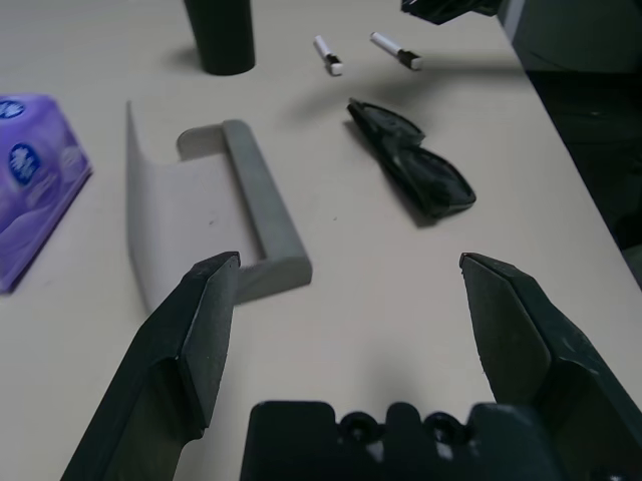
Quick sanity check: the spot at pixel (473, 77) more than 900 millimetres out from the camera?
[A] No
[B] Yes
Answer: [A]
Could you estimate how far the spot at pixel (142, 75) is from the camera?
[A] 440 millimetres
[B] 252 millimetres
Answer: [A]
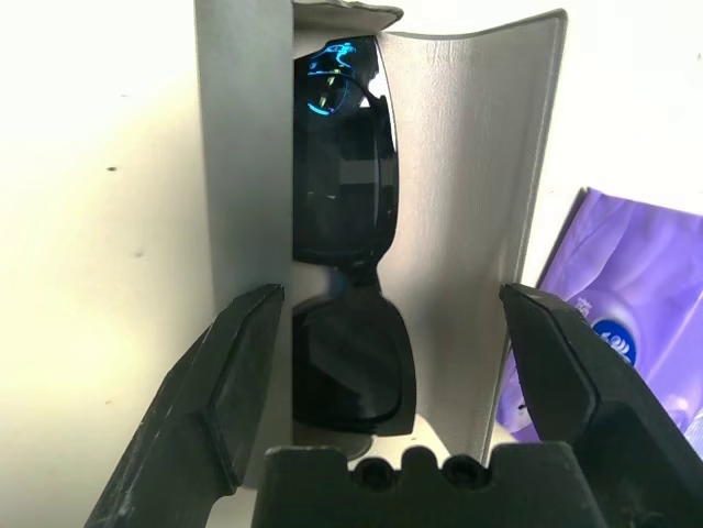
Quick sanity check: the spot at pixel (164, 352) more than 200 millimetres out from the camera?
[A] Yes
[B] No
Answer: [B]
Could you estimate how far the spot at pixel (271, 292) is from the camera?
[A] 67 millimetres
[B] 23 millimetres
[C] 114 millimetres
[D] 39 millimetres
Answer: [C]
